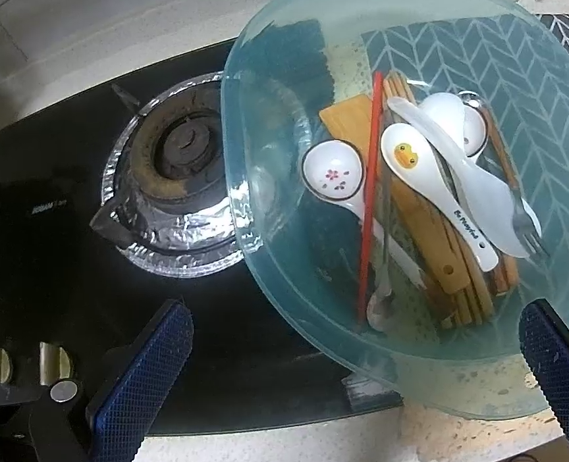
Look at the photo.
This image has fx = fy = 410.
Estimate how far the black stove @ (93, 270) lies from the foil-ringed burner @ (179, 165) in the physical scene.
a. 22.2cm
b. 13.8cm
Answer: b
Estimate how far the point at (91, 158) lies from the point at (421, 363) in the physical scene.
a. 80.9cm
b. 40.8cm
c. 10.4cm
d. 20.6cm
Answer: b
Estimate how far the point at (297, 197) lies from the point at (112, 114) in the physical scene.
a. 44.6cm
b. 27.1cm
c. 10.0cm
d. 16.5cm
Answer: b
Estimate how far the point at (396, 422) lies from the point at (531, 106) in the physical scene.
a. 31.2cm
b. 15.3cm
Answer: a
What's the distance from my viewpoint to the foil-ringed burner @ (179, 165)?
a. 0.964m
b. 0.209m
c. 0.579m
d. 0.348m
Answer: d
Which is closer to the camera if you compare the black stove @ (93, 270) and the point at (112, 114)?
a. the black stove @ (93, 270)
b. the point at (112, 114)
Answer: a
